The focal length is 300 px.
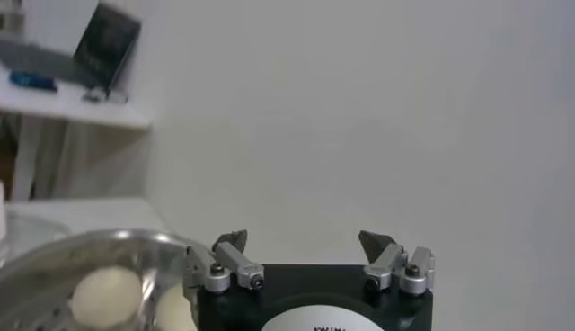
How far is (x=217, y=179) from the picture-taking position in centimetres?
69.4

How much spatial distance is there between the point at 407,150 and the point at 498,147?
113 mm

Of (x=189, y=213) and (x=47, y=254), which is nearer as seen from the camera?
(x=47, y=254)

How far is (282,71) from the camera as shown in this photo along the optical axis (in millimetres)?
584

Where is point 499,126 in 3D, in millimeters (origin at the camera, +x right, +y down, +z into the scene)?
(265, -51, 369)

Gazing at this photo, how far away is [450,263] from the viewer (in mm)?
404

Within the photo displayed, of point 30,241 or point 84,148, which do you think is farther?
point 84,148

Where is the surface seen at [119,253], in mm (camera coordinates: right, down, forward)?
(-249, 125, 425)

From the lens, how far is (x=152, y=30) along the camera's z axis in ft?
2.90

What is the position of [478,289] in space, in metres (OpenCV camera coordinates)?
(0.247, 0.161, 0.384)

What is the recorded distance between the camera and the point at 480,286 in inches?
15.06

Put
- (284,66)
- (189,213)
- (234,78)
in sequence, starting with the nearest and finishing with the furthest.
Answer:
(284,66) < (234,78) < (189,213)

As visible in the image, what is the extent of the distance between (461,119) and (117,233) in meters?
0.50

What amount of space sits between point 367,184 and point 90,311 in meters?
0.41

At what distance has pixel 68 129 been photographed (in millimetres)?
1252

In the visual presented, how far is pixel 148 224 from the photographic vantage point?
0.75m

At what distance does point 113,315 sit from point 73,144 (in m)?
1.15

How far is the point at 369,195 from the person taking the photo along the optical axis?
1.558 feet

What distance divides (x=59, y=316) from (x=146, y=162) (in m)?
0.60

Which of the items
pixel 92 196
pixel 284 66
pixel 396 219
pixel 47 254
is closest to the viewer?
pixel 47 254

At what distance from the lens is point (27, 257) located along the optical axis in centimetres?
32.6

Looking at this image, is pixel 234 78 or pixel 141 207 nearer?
pixel 234 78

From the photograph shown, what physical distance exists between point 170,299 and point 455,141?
17.42 inches
